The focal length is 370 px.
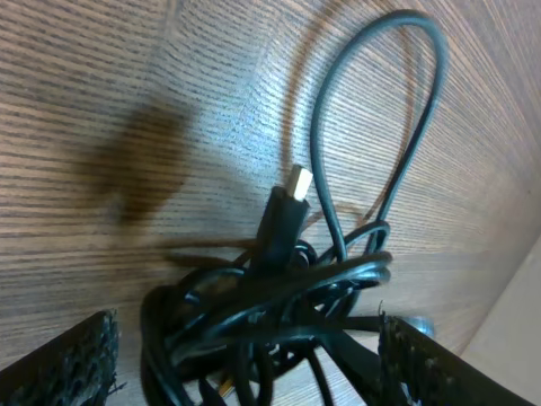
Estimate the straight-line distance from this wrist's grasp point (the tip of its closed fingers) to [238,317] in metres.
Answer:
0.024

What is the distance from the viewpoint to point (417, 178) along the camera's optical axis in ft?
0.851

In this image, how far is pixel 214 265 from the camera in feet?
0.521

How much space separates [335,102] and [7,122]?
0.408 feet

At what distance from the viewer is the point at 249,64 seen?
0.416 ft

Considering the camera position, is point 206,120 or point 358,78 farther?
point 358,78

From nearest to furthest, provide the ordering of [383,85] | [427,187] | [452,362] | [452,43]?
[452,362] → [383,85] → [452,43] → [427,187]

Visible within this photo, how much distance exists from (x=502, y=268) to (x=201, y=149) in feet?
2.384

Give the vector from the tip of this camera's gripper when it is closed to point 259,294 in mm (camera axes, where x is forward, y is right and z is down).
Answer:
(24, 2, -4)

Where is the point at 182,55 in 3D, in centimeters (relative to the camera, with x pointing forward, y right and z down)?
(10.9, -2.7, -4.4)

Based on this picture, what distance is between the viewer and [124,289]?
134 mm

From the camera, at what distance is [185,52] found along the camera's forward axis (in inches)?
4.30

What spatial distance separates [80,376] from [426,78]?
8.33 inches

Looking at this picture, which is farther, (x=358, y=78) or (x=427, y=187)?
(x=427, y=187)

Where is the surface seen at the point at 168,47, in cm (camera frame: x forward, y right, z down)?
(10.5, -3.0, -4.5)

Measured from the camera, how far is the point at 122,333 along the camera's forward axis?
14.3cm

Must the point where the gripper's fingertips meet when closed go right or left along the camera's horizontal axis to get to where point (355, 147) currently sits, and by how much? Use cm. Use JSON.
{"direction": "right", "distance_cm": 4.9}

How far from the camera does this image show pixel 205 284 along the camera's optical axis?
0.152 meters

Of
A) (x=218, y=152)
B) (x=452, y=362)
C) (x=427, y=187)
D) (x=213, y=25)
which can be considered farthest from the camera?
(x=427, y=187)

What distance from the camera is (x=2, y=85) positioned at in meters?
0.083

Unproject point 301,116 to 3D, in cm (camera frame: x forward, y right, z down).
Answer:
(15.5, 1.3, -3.6)

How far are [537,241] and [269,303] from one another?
90.5cm

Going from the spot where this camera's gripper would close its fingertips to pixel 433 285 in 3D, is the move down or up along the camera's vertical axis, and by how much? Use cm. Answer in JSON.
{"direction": "down", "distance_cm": 5.9}

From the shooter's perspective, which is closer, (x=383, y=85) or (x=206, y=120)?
(x=206, y=120)

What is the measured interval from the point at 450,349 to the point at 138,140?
79.1 cm

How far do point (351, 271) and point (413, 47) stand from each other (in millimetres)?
123

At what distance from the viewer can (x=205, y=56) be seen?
114mm
